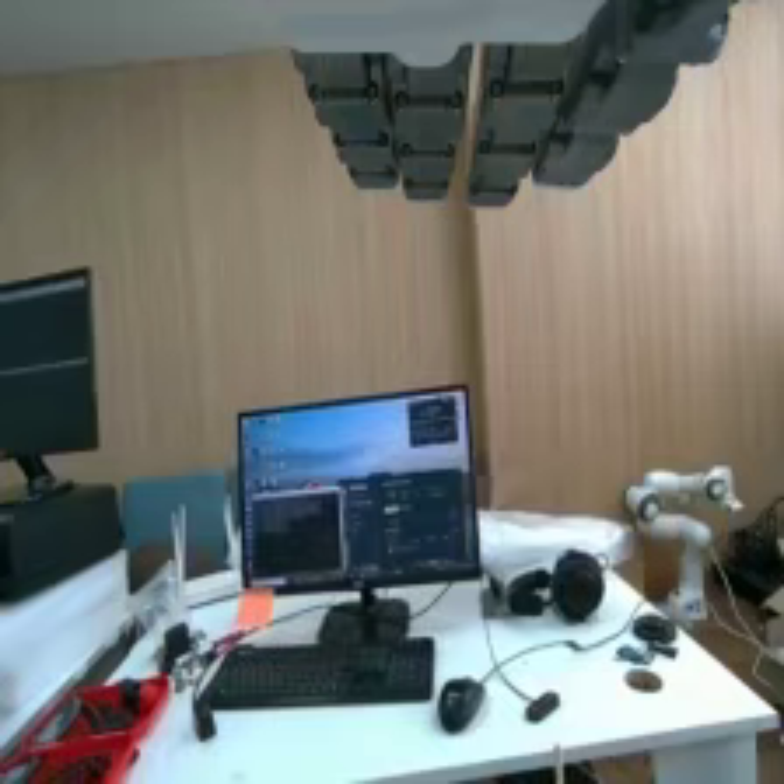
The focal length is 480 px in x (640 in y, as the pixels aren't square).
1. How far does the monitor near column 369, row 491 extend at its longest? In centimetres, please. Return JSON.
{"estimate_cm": 54.0}
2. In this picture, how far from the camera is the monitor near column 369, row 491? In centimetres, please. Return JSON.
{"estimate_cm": 109.0}
